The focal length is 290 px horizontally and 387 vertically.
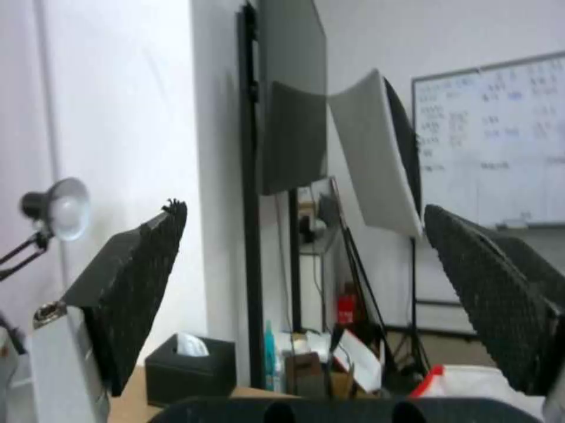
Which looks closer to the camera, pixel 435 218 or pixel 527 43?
pixel 435 218

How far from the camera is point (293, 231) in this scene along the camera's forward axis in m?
1.466

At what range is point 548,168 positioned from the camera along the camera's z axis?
2228 millimetres

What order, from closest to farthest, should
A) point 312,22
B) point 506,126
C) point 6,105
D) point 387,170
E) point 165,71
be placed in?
1. point 165,71
2. point 6,105
3. point 312,22
4. point 387,170
5. point 506,126

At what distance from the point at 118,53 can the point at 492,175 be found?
2.672 m

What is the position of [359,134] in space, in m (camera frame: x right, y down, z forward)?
(0.447, -0.328, 1.697)

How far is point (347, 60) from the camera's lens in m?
2.851

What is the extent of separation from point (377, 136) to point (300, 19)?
0.693m

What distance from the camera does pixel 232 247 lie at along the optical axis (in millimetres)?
968

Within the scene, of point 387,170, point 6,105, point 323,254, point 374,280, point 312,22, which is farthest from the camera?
point 374,280

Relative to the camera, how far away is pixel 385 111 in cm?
144.1

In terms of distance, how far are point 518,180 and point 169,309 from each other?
267.9cm

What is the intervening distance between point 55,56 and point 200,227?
24.84 inches

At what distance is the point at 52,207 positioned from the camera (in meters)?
0.694

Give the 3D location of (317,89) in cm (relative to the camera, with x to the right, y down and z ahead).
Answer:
(15.8, -42.7, 137.0)

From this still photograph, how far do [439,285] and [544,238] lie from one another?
0.851 m

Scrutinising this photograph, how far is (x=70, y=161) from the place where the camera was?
0.913 m

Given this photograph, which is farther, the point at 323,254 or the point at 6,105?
the point at 323,254

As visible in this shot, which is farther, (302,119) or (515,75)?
(515,75)

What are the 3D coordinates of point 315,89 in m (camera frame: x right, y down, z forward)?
(0.139, -0.408, 1.303)

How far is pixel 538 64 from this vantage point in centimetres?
216.5

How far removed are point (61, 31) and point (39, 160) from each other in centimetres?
31.6

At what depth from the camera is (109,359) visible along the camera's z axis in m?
0.074
